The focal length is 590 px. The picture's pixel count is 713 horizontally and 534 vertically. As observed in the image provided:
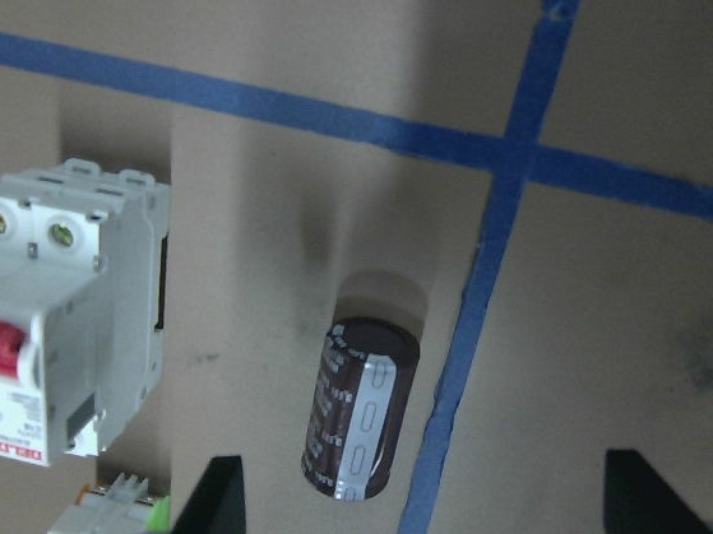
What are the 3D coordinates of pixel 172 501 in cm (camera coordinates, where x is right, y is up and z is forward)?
(-7.3, -9.3, 23.8)

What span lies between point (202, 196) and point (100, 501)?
0.124 meters

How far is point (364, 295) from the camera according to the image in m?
0.196

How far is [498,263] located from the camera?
185 millimetres

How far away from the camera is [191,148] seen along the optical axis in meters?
0.185

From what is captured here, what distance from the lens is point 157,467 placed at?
233mm

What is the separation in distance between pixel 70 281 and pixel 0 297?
0.052ft

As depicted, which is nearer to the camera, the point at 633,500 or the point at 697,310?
the point at 633,500

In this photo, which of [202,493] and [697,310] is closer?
[202,493]

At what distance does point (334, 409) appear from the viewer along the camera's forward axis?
0.585ft

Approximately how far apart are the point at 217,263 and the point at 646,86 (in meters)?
0.142

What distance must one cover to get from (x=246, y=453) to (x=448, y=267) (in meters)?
0.106

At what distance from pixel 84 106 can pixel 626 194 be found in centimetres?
16.8

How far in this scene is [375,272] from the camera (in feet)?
0.631

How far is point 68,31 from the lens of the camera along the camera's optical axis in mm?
177

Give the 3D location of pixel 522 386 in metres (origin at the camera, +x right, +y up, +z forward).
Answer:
(0.056, -0.041, 0.200)

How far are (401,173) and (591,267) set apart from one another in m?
0.066

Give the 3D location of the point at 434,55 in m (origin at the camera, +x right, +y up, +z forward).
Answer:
(0.022, 0.060, 0.165)

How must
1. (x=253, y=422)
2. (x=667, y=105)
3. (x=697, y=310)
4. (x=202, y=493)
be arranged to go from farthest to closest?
(x=253, y=422) > (x=697, y=310) > (x=667, y=105) > (x=202, y=493)

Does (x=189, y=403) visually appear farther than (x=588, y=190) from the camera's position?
Yes

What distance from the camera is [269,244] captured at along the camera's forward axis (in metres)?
0.194

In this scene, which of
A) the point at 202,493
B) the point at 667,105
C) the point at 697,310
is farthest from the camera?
the point at 697,310

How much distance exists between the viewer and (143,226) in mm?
177
